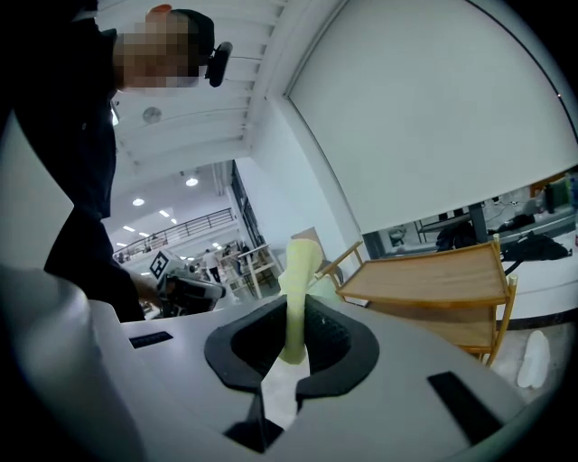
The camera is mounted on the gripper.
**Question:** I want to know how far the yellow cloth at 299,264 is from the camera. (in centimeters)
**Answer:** Approximately 10.3cm.

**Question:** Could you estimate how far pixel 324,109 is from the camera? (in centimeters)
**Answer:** Approximately 98.4cm.

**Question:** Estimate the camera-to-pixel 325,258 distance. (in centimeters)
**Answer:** Approximately 141.2cm.

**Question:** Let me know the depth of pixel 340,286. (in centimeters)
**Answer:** Approximately 63.3cm.

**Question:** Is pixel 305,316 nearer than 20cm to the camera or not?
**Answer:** Yes.

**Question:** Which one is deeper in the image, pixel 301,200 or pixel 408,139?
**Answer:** Pixel 301,200.

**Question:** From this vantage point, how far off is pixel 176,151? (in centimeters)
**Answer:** Approximately 156.2cm.

